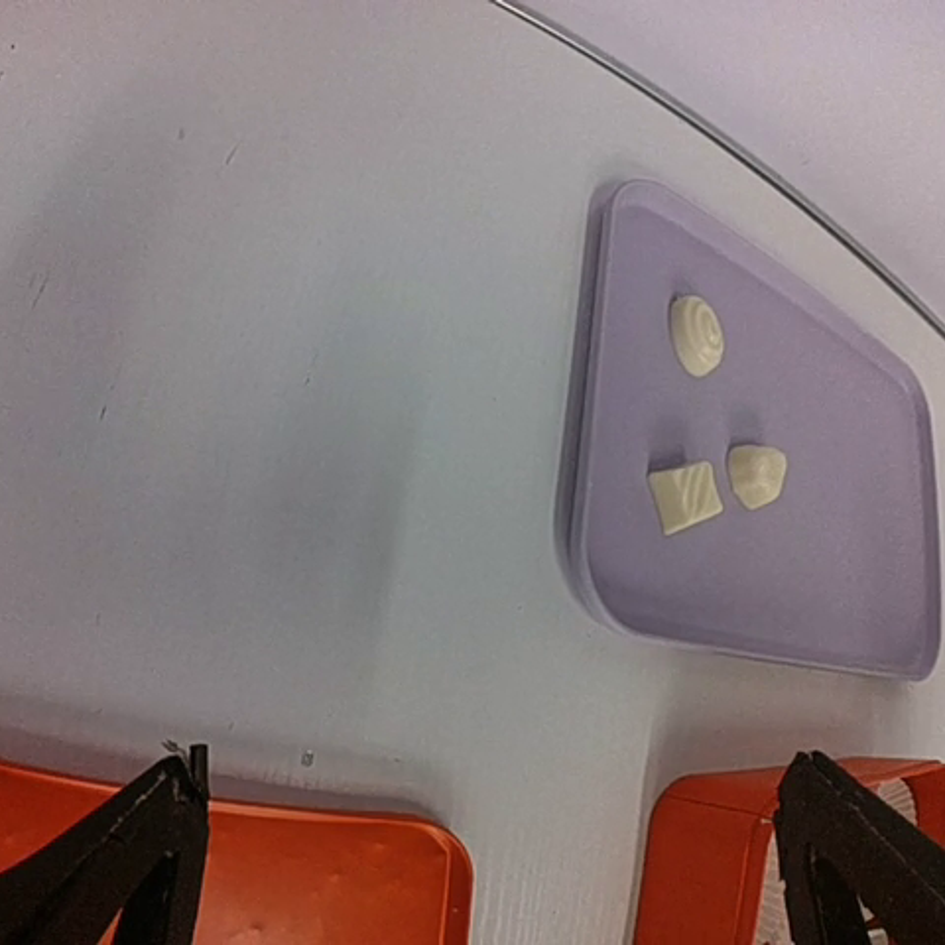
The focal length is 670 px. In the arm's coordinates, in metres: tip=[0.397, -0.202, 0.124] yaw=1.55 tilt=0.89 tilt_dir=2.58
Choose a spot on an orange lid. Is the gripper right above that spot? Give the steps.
Orange lid: at (300, 877)
Spot straight below the gripper: (292, 726)
Error right in the picture ≈ 0.002 m
Error up in the picture ≈ -0.049 m
Picture right, in the arm's axes = (cos(yaw), sin(yaw)) = (cos(1.55), sin(1.55)) = (0.021, 1.000)
Picture up, in the arm's axes = (-sin(yaw), cos(yaw)) = (-1.000, 0.021)
Move = error right × picture right + error up × picture up = 0.002 × (0.021, 1.000) + (-0.049) × (-1.000, 0.021) = (0.049, 0.001) m
New position = tip + move = (0.397, -0.202) + (0.049, 0.001) = (0.446, -0.201) m
Distance to move = √(0.049² + 0.001²) = 0.049 m
Lined up (within 0.02 m)? 0.049 ≥ 0.02, so no
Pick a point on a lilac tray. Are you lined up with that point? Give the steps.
Lilac tray: at (816, 579)
Spot straight below the gripper: (292, 726)
Error right in the picture ≈ 0.262 m
Error up in the picture ≈ 0.054 m
Picture right, in the arm's axes = (cos(yaw), sin(yaw)) = (cos(1.55), sin(1.55)) = (0.021, 1.000)
Picture up, in the arm's axes = (-sin(yaw), cos(yaw)) = (-1.000, 0.021)
Move = error right × picture right + error up × picture up = 0.262 × (0.021, 1.000) + 0.054 × (-1.000, 0.021) = (-0.048, 0.263) m
New position = tip + move = (0.397, -0.202) + (-0.048, 0.263) = (0.349, 0.061) m
Distance to move = √((-0.048)² + 0.263²) = 0.267 m
Lined up (within 0.02 m)? 0.267 ≥ 0.02, so no
